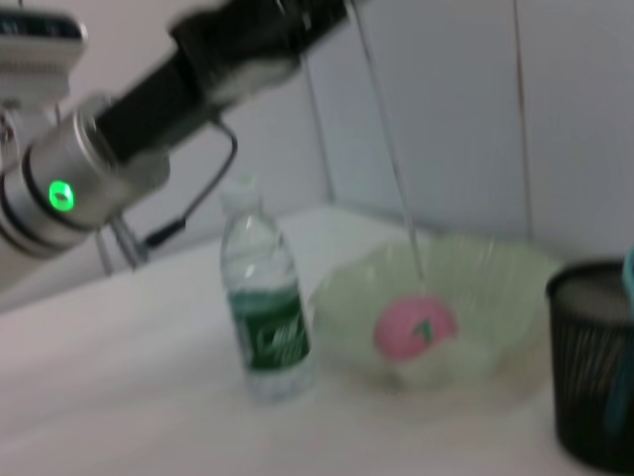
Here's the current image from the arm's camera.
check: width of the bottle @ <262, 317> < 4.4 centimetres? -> No
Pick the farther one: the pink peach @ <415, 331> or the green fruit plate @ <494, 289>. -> green fruit plate
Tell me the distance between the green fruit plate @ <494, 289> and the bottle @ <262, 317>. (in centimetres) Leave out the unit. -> 23.1
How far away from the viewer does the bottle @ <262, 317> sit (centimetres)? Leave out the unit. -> 46.6
